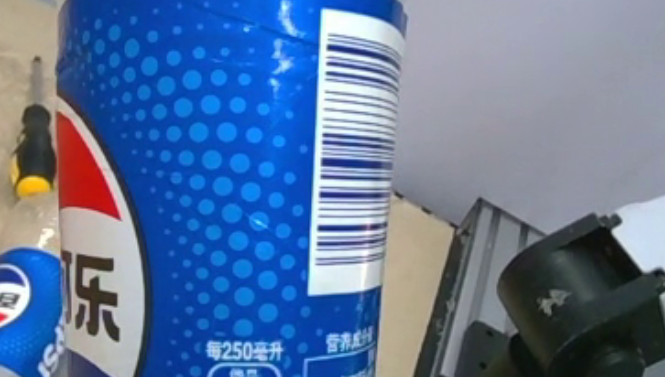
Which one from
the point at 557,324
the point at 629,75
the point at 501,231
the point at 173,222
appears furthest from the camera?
the point at 501,231

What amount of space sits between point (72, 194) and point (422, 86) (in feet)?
2.11

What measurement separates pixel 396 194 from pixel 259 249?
25.90 inches

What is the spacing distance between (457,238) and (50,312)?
0.43m

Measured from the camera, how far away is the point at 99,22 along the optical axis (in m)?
0.09

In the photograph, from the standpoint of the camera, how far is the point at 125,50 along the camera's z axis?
0.304 feet

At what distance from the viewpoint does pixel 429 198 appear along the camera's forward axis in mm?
770

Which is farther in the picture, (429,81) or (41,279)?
(429,81)

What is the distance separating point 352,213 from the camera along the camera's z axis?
0.324 feet

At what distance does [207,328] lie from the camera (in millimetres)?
92

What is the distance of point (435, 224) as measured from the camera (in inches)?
27.95

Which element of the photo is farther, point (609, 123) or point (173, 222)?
point (609, 123)

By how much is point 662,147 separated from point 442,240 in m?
0.20

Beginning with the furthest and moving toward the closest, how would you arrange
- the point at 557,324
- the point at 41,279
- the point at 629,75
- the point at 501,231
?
the point at 501,231
the point at 629,75
the point at 557,324
the point at 41,279

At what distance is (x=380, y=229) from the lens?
0.10 meters

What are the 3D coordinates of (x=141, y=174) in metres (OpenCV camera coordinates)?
(-0.023, -0.002, 0.092)

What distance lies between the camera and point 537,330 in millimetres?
413

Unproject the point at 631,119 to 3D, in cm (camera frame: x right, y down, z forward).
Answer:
(24.9, -5.6, 69.2)

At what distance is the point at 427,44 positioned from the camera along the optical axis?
27.91 inches

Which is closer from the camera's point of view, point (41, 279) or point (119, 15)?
point (119, 15)

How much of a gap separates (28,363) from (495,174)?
1.664 ft

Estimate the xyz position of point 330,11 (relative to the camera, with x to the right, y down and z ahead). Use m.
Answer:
(0.000, -0.021, 0.095)

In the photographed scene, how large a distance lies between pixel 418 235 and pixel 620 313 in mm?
301
